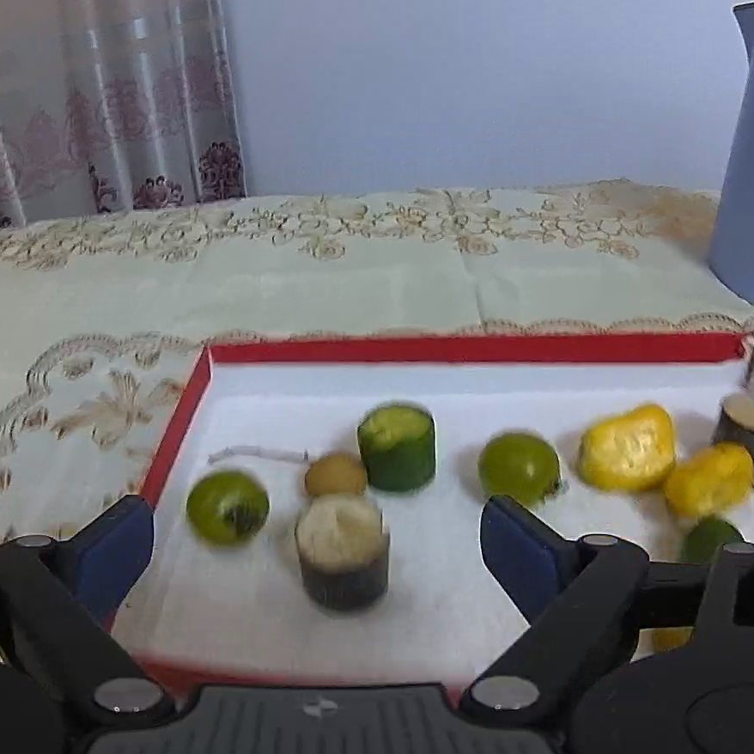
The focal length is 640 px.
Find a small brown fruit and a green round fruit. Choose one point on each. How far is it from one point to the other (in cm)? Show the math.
Small brown fruit: pixel (335, 477), depth ≈ 26.7 cm
Green round fruit: pixel (228, 508), depth ≈ 24.7 cm
Difference in the image plane ≈ 4.4 cm
Depth difference = 26.7 - 24.7 = 2.0 cm
Straight-line distance = sqrt(difference in the image plane^2 + depth difference^2) = sqrt(4.4^2 + 2.0^2) = 4.8 cm
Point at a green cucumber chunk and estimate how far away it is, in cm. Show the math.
Position in the image: (398, 448)
Opposite edges: (396, 401), (396, 493)
Span in pixels = 493 - 401 = 92 px
Actual span ≈ 4.0 cm
Distance from the camera = focal length * actual span / span in pixels = 640 * 4.0 / 92 = 27.8 cm
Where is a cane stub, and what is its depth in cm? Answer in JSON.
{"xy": [343, 551], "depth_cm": 21.8}
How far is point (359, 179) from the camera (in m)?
1.249
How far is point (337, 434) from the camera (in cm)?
31.9
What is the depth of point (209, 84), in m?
1.233
